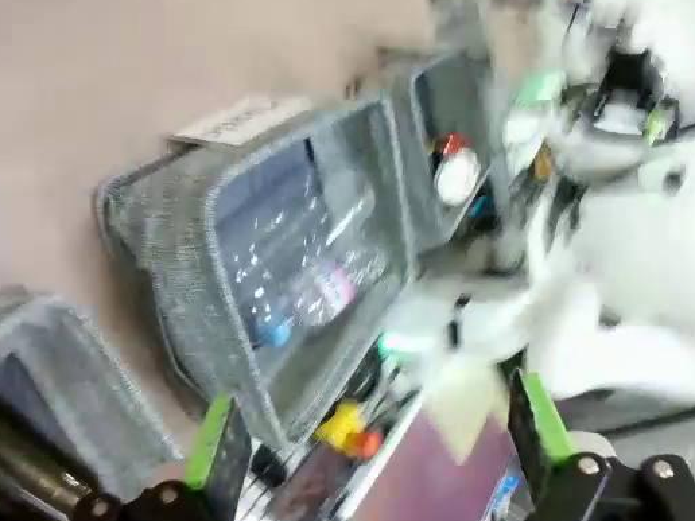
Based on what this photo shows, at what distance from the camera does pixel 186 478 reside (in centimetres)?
10.1

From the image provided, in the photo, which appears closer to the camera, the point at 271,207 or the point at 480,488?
the point at 271,207

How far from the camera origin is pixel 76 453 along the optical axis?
283 millimetres

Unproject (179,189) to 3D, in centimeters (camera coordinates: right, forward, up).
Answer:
(-10.4, 28.7, 4.4)

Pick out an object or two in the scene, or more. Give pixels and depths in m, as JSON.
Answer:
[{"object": "plastic bottles", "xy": [303, 261], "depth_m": 0.458}]

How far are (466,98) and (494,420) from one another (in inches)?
31.43

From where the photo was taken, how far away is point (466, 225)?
6.673ft

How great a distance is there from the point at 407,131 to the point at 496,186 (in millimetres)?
1433

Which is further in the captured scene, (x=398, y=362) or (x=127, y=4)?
(x=398, y=362)

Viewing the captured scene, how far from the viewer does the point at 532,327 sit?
0.797 metres

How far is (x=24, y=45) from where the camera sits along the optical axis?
0.842 feet

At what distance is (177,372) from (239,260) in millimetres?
124

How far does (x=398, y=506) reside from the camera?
842 mm

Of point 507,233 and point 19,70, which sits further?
point 507,233

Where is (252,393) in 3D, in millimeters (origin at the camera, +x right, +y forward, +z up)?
(-65, 320, -91)

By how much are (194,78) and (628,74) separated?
18.48 inches

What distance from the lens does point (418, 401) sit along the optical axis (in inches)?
37.29

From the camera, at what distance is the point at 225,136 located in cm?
35.2
